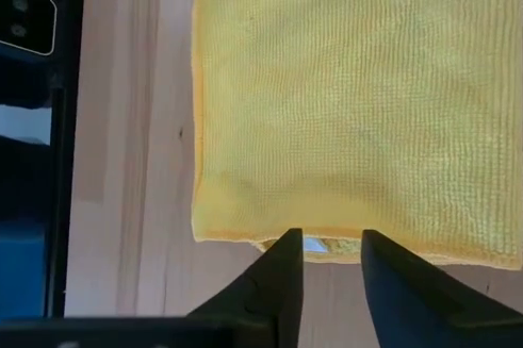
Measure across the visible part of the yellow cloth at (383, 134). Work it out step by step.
Actual span ≈ 15.2 cm
Opposite edges: (196, 134), (521, 134)
Span in the image = 521 − 196 = 325 px
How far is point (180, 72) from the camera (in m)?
0.212
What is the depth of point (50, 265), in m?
0.285
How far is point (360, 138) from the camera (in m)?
0.143
